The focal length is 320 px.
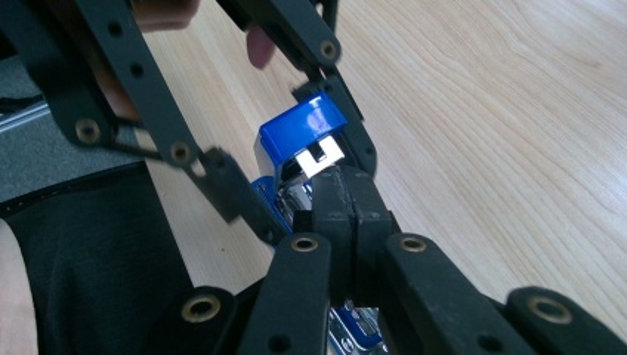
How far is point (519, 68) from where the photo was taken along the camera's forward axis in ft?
0.867

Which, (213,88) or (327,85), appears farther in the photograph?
(213,88)

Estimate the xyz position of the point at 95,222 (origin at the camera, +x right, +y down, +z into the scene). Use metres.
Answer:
(-0.168, 0.035, 0.247)

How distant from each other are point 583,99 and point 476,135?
0.307ft

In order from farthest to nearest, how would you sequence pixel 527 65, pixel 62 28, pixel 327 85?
pixel 527 65 → pixel 327 85 → pixel 62 28

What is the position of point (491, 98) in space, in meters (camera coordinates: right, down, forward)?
(0.141, -0.062, 0.252)

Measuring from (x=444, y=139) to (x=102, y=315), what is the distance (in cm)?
27.9

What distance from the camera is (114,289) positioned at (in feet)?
0.760

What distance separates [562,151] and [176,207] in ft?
0.906

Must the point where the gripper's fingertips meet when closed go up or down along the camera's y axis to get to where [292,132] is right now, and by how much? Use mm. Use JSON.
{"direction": "up", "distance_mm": 19}

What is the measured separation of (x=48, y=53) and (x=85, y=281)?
20.8 cm

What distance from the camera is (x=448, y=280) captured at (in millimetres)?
56

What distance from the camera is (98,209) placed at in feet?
0.842

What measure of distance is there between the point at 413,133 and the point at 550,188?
99mm

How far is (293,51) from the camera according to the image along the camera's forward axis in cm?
11.3

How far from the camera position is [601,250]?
19.8 cm

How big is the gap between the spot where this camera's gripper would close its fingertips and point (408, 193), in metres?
0.121

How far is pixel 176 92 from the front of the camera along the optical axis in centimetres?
26.7

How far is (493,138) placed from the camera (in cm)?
23.6

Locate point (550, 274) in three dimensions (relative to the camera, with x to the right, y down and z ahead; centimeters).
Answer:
(14.4, 5.9, 19.3)

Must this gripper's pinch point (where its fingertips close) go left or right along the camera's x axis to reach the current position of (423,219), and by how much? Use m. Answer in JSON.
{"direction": "right", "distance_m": 0.064}

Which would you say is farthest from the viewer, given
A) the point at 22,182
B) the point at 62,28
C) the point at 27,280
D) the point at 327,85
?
the point at 22,182

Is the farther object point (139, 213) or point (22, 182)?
point (22, 182)

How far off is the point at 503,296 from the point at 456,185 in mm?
74

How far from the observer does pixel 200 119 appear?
25.3 cm

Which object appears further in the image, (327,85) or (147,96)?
(327,85)

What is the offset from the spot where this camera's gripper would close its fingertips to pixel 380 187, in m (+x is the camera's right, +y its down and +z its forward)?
(0.038, 0.000, 0.110)
